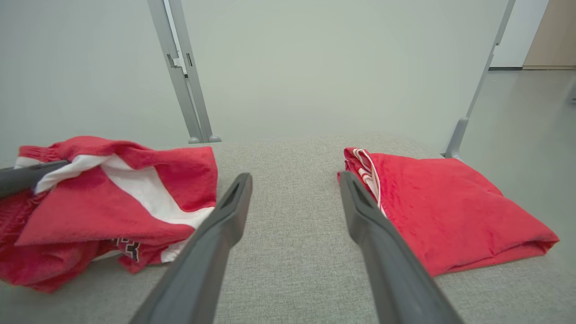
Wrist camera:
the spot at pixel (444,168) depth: 30.8 cm
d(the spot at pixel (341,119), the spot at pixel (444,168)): 50.9 cm
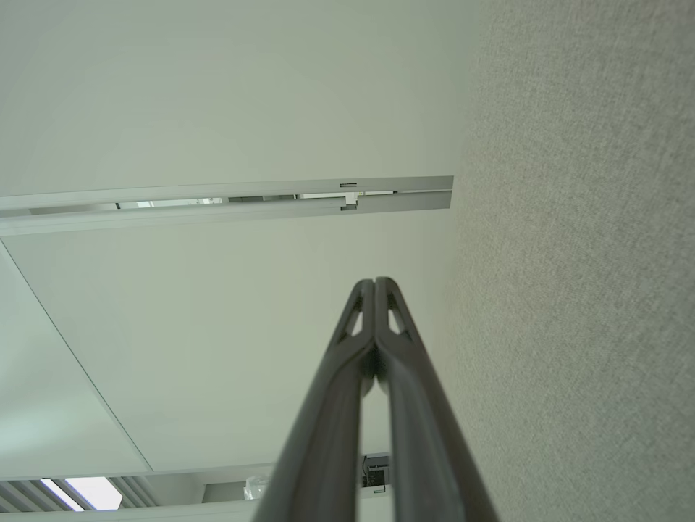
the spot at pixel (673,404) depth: 13.7 cm
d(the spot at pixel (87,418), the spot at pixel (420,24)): 140.0 cm
